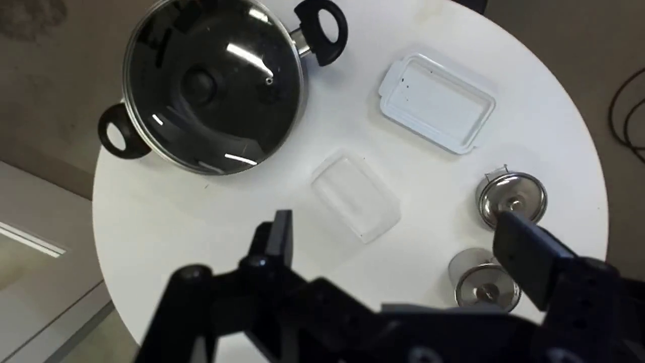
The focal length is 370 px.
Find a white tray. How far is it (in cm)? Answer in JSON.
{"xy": [439, 104], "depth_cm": 57.5}
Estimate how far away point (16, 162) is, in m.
1.568
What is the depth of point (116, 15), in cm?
136.0
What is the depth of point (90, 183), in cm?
157.5
